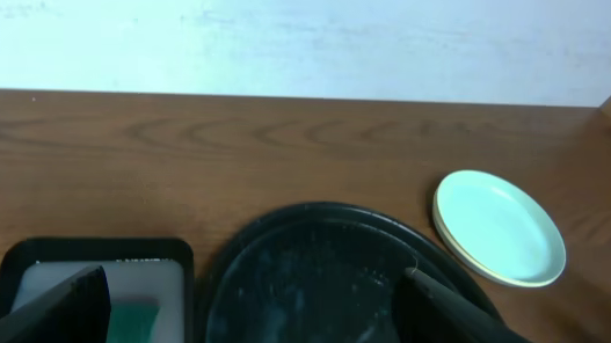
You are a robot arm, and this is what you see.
1. How far is the tray @ (329, 281) from the end effector fingertips, in inches? A rough figure will do. Number only.
15
